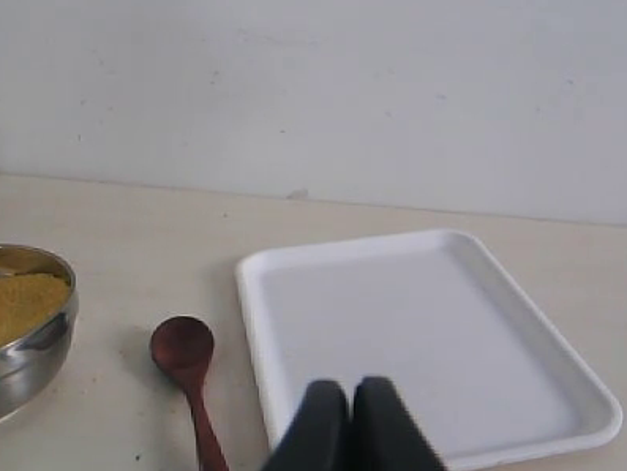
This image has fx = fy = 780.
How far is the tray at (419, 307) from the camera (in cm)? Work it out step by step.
True size ~ 20.1 cm
Edge pixels: (255, 373), (561, 336)
Size in pixels = sqrt((561 - 255)**2 + (373 - 336)**2) = 308 px
Depth = focal length * true size / size in pixels = 780 * 20.1 / 308 = 50.9 cm
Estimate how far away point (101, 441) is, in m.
0.438
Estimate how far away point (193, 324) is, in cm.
51.8
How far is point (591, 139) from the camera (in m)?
0.653
